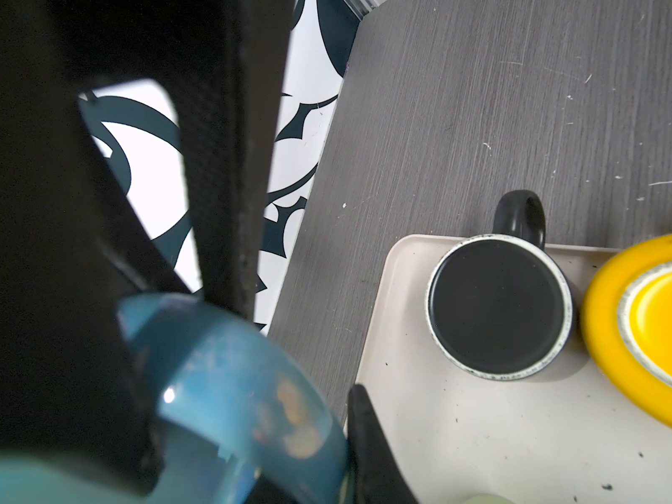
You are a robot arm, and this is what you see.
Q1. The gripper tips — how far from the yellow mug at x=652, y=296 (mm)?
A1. Close to 144 mm.

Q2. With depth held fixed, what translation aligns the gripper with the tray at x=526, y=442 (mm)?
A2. Move the gripper 148 mm right and 131 mm down.

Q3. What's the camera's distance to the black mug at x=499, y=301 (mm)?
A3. About 166 mm from the camera.

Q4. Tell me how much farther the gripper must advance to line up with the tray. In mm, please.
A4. Something like 61 mm.

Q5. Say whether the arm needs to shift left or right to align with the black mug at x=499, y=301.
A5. The answer is right.

